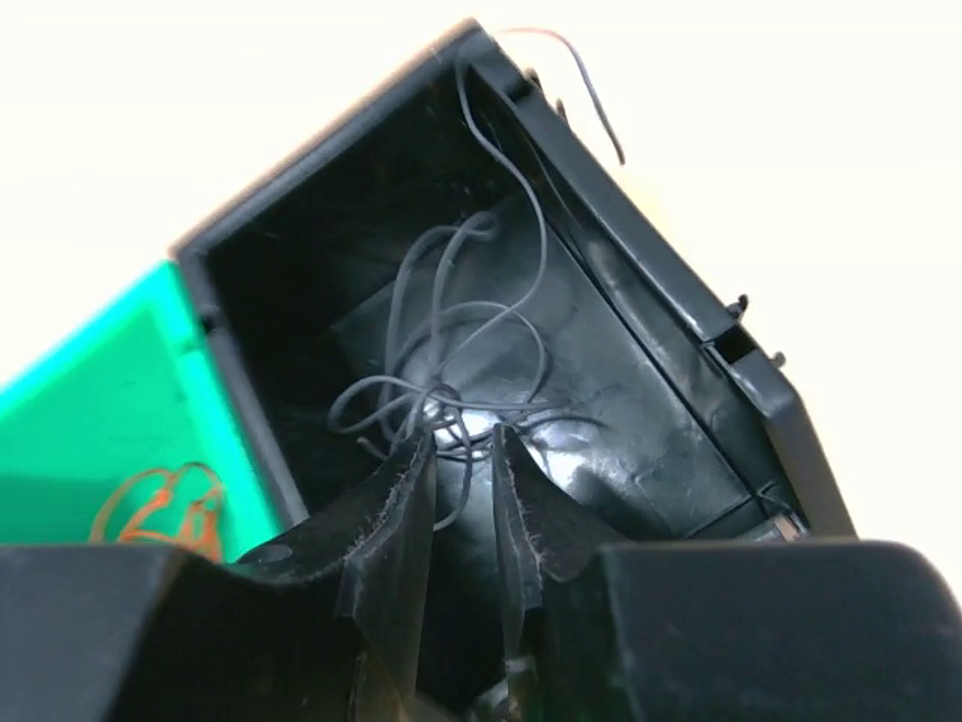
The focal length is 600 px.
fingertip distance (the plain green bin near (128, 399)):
134 millimeters.
